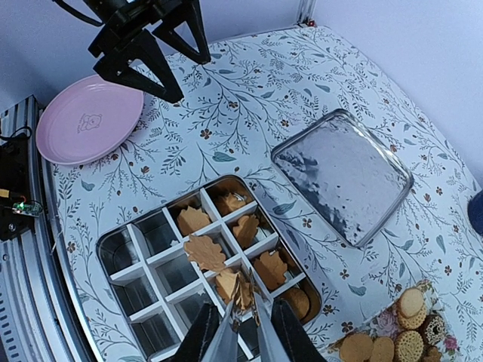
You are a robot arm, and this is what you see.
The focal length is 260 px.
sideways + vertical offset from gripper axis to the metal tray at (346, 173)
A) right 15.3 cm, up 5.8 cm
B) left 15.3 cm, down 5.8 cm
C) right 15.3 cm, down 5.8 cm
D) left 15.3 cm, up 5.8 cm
C) right 15.3 cm, down 5.8 cm

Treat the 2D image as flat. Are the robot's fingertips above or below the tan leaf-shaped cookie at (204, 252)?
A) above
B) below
B) below

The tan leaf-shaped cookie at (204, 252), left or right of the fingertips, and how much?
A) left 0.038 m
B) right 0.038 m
A) left 0.038 m

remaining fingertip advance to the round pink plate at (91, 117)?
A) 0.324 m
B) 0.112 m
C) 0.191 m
A) 0.324 m

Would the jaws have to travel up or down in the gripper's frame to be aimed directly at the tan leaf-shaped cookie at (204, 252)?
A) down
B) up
A) down

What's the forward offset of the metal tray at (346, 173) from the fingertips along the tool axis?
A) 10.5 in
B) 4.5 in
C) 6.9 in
A) 10.5 in

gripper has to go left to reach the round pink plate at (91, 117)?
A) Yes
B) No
A) Yes

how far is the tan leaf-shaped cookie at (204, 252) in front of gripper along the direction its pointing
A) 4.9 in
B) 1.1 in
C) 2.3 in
A) 4.9 in

